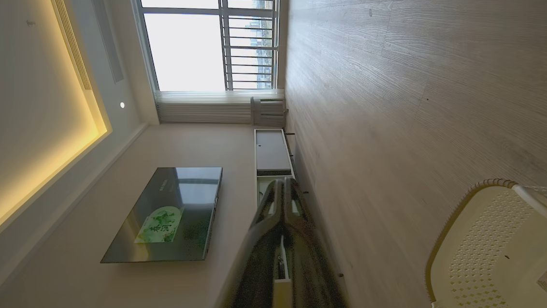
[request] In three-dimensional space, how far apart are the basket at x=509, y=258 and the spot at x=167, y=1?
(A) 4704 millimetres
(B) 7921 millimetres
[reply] A
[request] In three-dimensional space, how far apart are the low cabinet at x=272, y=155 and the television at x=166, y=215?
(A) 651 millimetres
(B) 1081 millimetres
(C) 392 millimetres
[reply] B
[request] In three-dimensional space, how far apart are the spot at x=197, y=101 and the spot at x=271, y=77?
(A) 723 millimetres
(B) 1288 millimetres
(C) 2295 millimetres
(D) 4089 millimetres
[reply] B
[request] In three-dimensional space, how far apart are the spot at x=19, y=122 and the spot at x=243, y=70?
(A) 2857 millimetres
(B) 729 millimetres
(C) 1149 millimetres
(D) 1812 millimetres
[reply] A
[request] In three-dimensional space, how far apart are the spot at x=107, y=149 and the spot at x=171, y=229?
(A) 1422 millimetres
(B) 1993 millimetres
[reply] B
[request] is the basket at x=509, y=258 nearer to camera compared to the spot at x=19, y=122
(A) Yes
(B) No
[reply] A
